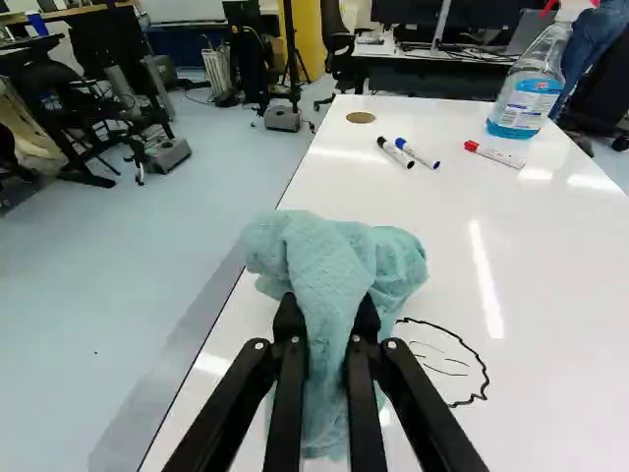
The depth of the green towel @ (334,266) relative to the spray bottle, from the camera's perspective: closer.
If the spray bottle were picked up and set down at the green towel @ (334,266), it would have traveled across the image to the left.
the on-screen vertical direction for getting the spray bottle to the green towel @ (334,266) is down
